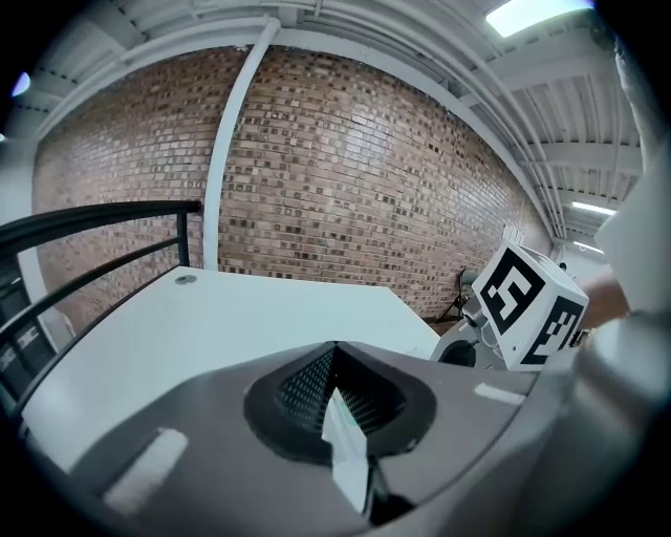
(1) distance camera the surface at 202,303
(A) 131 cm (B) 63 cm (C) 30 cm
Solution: (C)
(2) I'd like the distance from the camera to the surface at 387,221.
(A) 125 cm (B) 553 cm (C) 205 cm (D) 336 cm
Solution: (A)
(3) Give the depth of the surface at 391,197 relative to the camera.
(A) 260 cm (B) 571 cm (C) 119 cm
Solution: (C)
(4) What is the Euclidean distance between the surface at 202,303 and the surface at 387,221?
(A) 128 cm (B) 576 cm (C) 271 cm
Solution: (A)
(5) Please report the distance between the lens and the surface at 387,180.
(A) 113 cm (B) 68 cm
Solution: (A)
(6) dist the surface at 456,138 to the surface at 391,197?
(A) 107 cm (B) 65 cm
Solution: (A)
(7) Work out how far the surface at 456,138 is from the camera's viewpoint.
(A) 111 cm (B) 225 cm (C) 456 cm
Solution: (A)
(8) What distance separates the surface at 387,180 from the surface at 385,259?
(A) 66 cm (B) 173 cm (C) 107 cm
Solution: (A)
